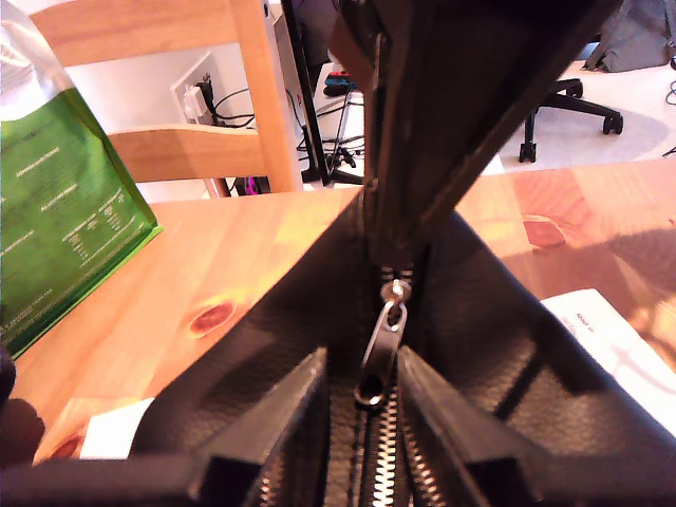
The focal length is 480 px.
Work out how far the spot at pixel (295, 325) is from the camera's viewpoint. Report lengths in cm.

approximately 12.8 cm

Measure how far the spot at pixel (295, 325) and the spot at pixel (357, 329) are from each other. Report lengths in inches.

approximately 0.7 in

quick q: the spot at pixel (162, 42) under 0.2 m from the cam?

no

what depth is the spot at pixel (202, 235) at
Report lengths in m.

approximately 0.406 m

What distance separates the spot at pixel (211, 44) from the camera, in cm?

approximately 45.7 cm

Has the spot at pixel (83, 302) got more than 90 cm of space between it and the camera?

no

